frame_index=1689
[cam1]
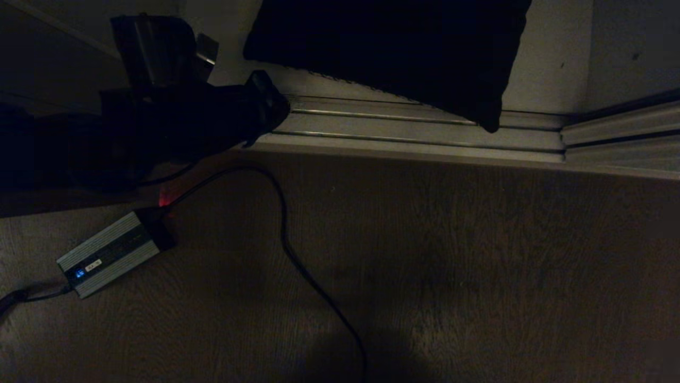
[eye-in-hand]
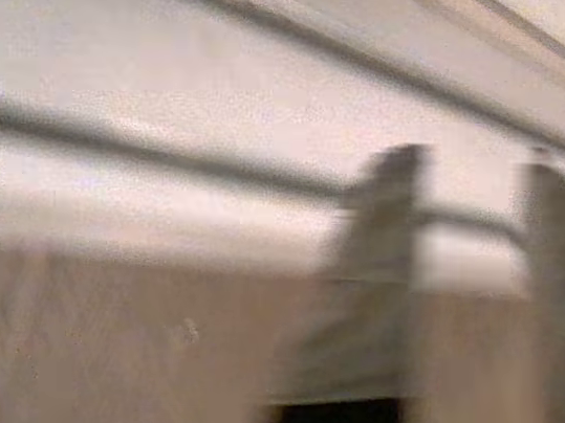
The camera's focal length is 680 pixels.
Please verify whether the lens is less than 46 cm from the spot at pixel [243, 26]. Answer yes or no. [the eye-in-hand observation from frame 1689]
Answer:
yes
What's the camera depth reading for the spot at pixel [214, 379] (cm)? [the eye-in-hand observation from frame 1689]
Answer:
37.8
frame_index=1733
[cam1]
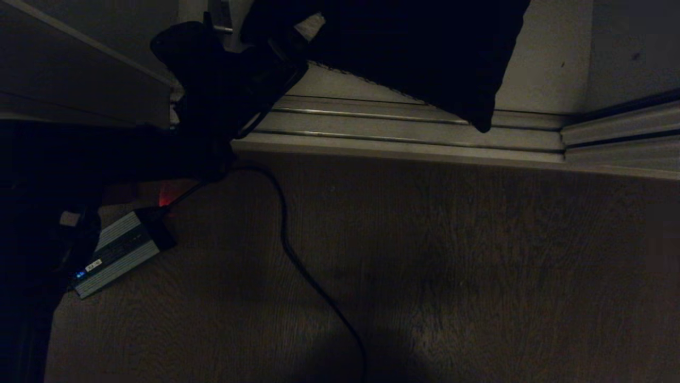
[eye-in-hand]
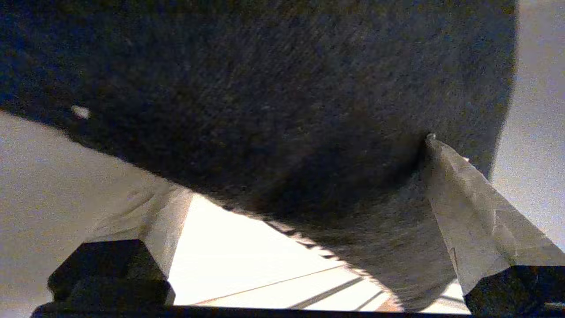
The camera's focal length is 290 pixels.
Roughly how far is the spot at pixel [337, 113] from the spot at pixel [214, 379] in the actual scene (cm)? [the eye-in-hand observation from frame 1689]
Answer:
19.6
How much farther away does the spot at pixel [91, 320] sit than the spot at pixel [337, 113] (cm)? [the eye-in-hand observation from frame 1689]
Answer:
8.0
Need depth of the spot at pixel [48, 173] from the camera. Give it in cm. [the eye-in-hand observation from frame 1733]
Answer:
11.6
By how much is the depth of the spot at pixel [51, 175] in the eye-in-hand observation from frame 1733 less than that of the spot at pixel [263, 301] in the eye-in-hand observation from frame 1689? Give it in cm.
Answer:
25.0
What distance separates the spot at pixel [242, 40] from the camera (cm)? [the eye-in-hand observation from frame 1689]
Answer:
20.8
